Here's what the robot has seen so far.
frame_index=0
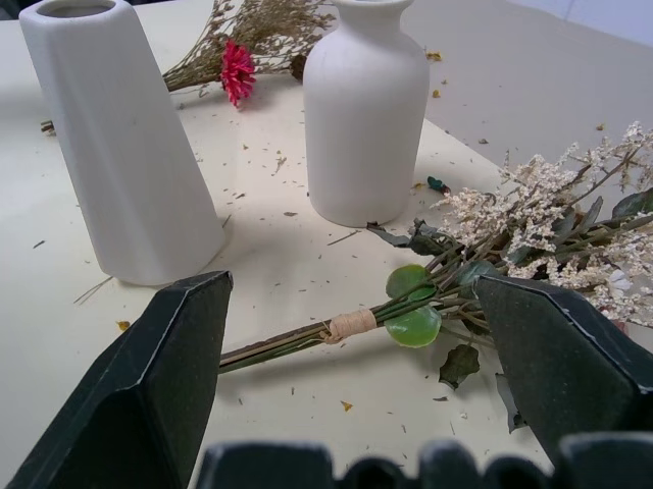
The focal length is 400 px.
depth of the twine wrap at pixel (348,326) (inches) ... 8
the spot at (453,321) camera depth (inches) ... 9
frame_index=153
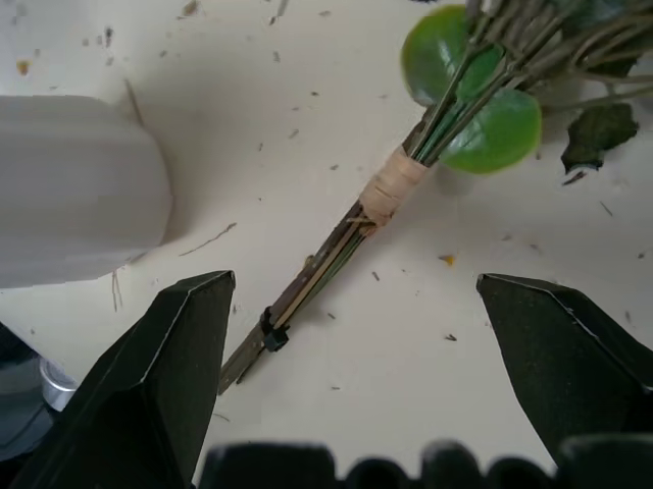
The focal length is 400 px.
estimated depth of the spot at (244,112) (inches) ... 7
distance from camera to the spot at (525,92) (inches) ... 4
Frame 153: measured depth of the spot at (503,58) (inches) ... 4
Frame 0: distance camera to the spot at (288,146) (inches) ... 14
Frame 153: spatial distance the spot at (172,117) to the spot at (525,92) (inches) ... 6
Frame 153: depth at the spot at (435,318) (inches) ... 6
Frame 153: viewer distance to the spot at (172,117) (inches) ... 7
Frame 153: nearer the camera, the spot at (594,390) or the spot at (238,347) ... spot at (594,390)
